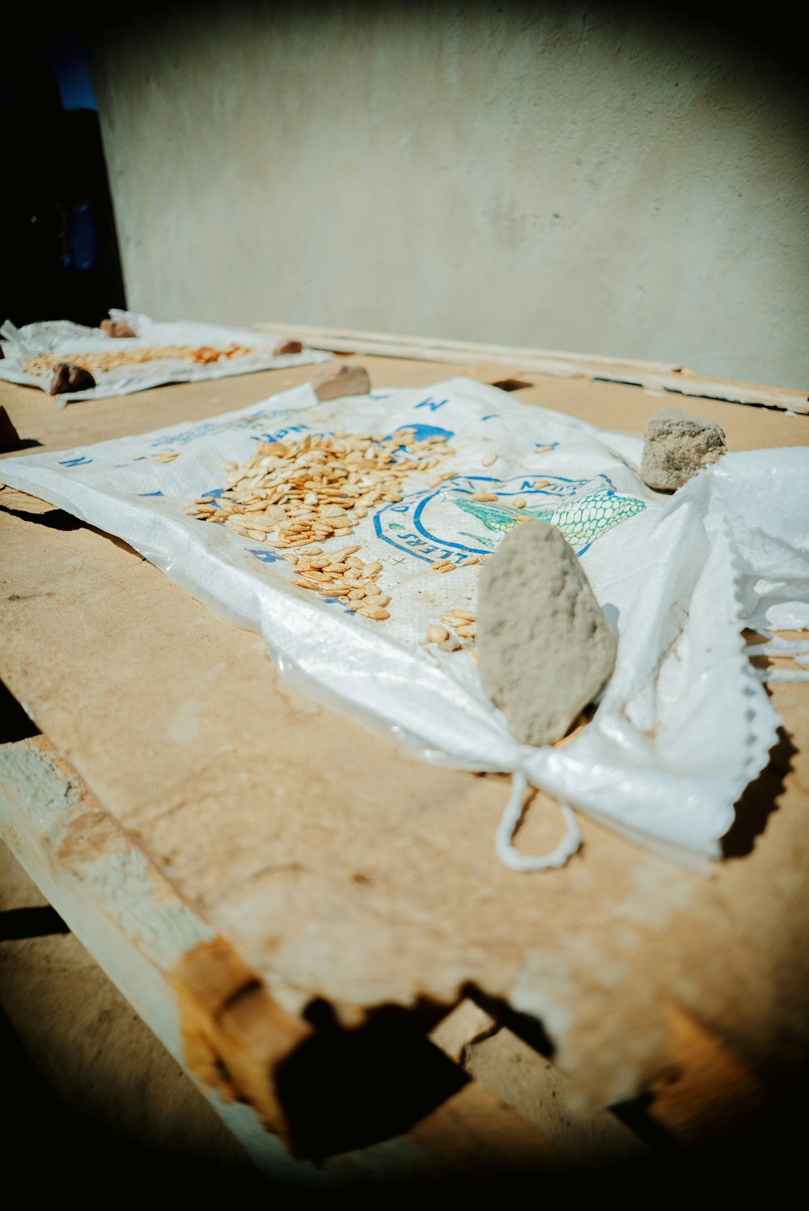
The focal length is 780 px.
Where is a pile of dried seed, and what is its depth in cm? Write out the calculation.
Position in the image: (321, 503)
Edges: (185, 512), (452, 452)
Apparent span = √((452 − 185)² + (512 − 452)²) = 274 px
Real span ≈ 24.0 cm
Depth = focal length × real span ÷ apparent span = 780 × 24.0 ÷ 274 = 68.3 cm
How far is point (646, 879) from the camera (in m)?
0.33
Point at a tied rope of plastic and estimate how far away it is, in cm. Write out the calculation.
Position in the image: (511, 828)
Edges: (506, 803), (560, 866)
Apparent span = √((560 − 506)² + (866 − 803)²) = 83 px
Real span ≈ 3.7 cm
Depth = focal length × real span ÷ apparent span = 780 × 3.7 ÷ 83 = 34.8 cm
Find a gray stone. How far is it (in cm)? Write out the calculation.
Position in the image: (540, 635)
Edges: (528, 521), (552, 741)
Apparent span = √((552 − 528)² + (741 − 521)²) = 221 px
Real span ≈ 11.9 cm
Depth = focal length × real span ÷ apparent span = 780 × 11.9 ÷ 221 = 42.0 cm
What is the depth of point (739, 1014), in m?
0.29
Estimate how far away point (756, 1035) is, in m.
0.29
